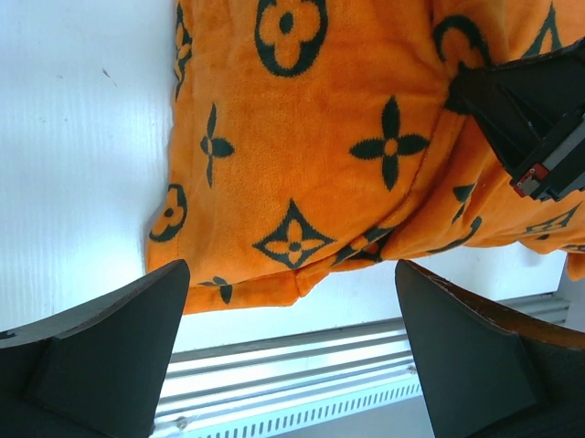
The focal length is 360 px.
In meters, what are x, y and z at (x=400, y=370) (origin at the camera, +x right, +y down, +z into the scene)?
(0.180, 0.224, 0.551)

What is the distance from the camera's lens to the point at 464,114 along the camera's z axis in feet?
0.723

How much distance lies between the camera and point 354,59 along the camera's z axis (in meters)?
0.215

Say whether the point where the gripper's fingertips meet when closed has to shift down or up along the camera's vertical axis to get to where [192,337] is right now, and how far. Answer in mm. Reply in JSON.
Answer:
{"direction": "down", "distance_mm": 106}

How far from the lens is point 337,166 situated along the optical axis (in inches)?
9.34

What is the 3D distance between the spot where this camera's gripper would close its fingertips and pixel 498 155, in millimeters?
138

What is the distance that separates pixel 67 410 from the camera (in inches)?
2.90

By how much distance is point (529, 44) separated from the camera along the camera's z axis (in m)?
0.214

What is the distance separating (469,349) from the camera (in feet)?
0.284

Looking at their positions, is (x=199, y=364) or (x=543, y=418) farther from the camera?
(x=199, y=364)

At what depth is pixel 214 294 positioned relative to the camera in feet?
1.045

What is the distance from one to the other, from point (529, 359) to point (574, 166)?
5.14 inches

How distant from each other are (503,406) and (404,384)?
0.552 m

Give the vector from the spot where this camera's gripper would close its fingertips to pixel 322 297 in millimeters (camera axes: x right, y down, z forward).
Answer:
(49, 74, 306)

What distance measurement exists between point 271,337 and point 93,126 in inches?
11.67

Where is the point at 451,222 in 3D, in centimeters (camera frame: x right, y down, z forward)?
(11.7, -0.3, 24.9)

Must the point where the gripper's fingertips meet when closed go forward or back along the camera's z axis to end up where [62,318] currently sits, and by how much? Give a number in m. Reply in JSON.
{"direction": "back", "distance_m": 0.060}

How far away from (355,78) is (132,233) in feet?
0.817

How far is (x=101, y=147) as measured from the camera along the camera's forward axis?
1.033 ft

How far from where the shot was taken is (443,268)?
1.766 feet

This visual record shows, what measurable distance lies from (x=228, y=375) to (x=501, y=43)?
1.335ft

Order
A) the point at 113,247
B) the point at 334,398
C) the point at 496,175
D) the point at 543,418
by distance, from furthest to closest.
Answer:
the point at 334,398 > the point at 113,247 > the point at 496,175 > the point at 543,418

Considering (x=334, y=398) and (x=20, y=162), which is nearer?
(x=20, y=162)

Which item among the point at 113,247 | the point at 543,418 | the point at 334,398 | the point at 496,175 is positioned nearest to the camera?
the point at 543,418

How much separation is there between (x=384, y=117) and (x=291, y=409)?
1.328ft

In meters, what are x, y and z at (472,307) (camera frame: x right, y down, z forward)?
(0.049, 0.021, 0.092)

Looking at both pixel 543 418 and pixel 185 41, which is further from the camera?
pixel 185 41
